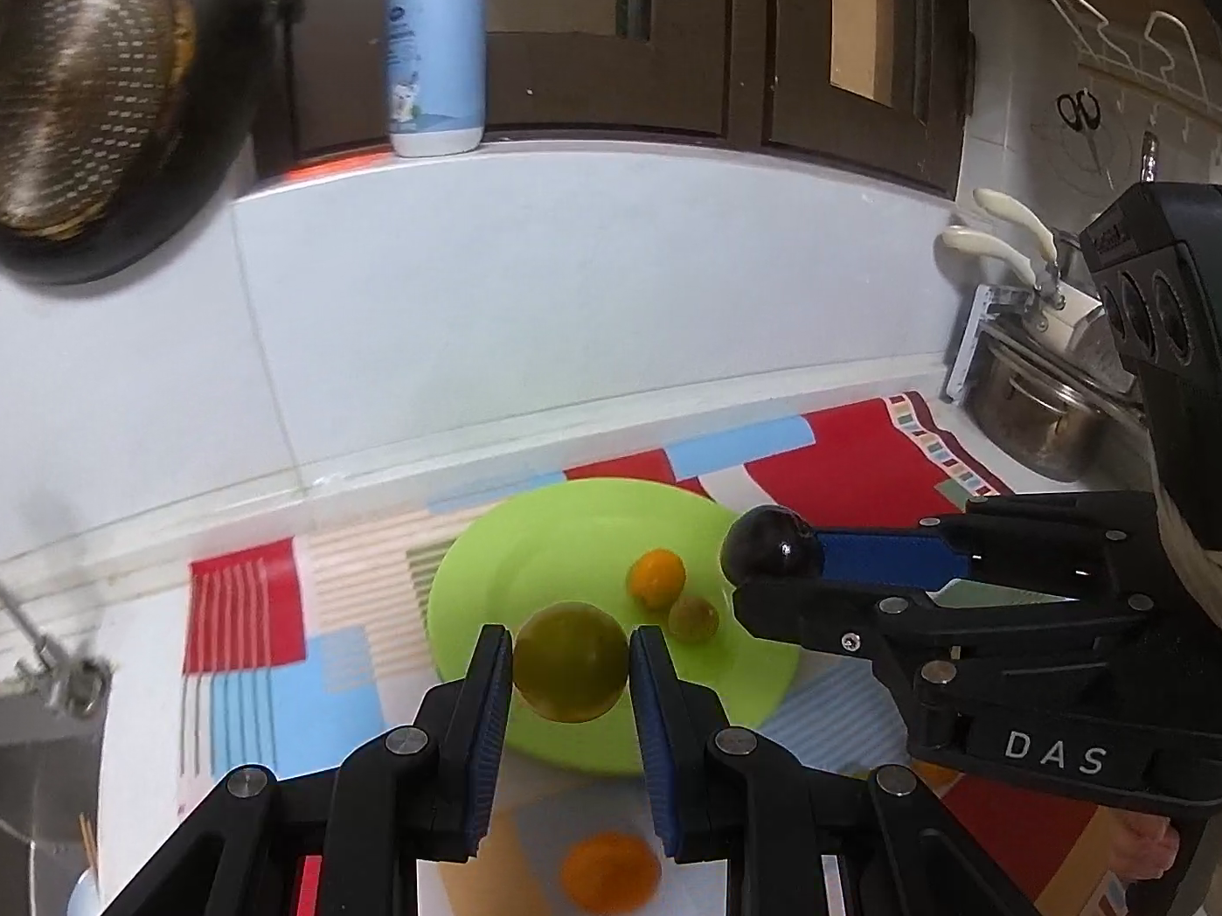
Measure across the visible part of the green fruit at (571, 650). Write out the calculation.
True size ~ 2.9 cm
Endpoints: (571, 601), (571, 723)
Apparent size = 723 - 601 = 122 px
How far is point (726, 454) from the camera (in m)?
0.436
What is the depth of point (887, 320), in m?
0.469
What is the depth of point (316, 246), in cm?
25.6
